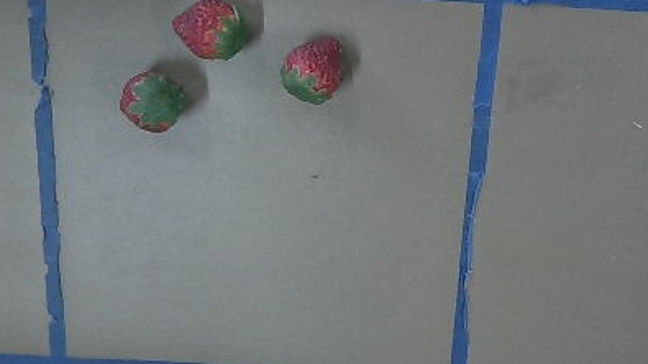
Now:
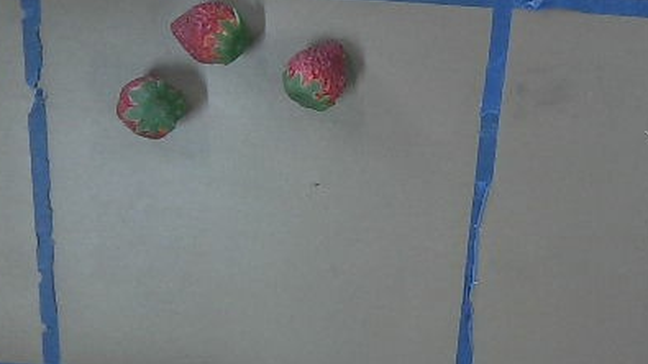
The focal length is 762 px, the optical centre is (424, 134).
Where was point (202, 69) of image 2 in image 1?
[203, 65]
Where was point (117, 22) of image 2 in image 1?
[120, 19]
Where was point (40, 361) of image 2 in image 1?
[46, 352]
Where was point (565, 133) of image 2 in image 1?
[555, 125]
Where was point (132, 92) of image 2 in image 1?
[134, 87]
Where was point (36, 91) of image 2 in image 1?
[43, 87]
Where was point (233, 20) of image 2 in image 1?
[233, 17]
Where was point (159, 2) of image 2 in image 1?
[162, 0]
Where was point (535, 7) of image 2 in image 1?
[525, 2]
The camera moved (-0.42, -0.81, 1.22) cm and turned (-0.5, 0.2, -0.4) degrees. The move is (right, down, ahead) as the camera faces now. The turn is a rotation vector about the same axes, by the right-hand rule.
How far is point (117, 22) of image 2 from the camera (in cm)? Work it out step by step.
In image 1: (120, 19)
Lens distortion: small
Without the rotation = (120, 19) rotated by (0.5, -0.2, 0.4) degrees = (117, 10)
Disparity in y = 10 - 22 = -12 px
Pixels from centre = 10 - 134 = -124 px
Depth = (focal length * move down - pixels from centre * move ahead) / disparity = (762 * (-0.81) - (-124) * 1.22) / (-12) = (-617.22 - (-151.28)) / (-12) = -465.94 / (-12) = 38.8 cm
